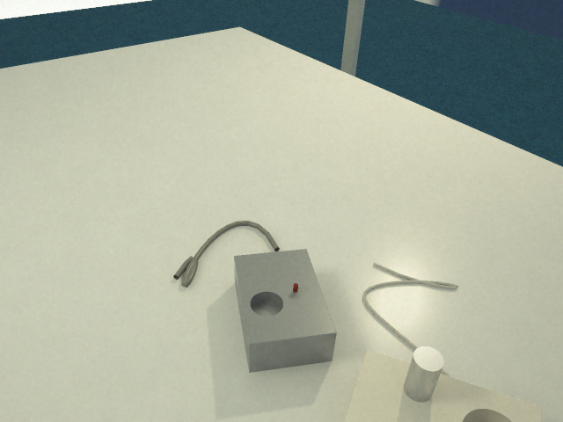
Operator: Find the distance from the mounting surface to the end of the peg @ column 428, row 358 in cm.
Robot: 3.9 cm
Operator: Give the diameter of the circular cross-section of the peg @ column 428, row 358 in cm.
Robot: 2.2 cm
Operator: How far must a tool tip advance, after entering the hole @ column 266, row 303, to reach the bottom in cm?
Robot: 1.1 cm
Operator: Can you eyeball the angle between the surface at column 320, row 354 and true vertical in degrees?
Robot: 0°
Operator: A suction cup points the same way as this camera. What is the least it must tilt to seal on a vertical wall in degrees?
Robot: 36°
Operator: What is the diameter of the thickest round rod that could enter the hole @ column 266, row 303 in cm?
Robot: 3.0 cm
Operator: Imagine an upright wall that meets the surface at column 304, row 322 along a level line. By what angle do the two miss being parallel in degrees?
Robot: 90°
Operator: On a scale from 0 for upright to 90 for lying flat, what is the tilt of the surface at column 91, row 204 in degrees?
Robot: 90°
